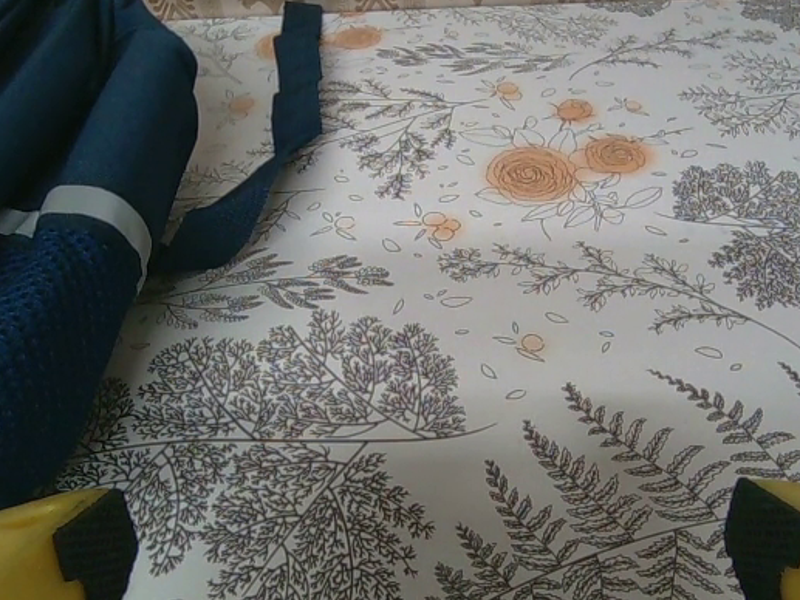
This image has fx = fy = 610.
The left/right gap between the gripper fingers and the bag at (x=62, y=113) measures 4.7 in left.
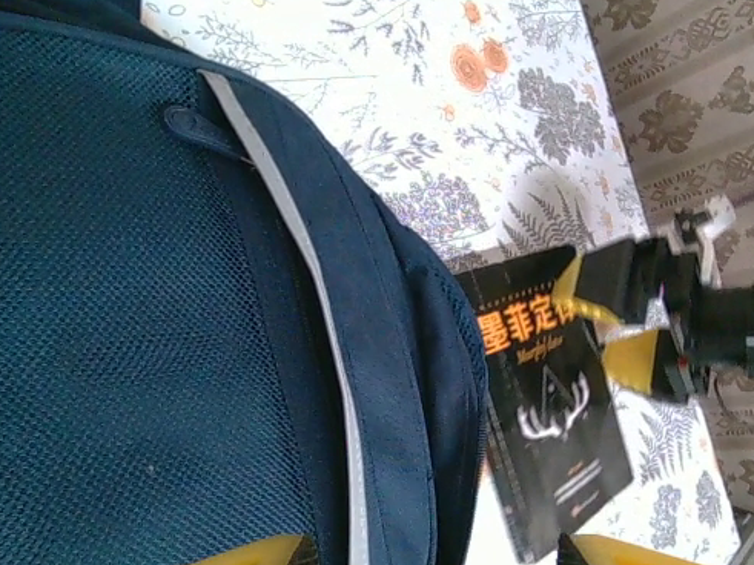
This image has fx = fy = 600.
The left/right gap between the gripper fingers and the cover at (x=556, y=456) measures 3.7 in right.
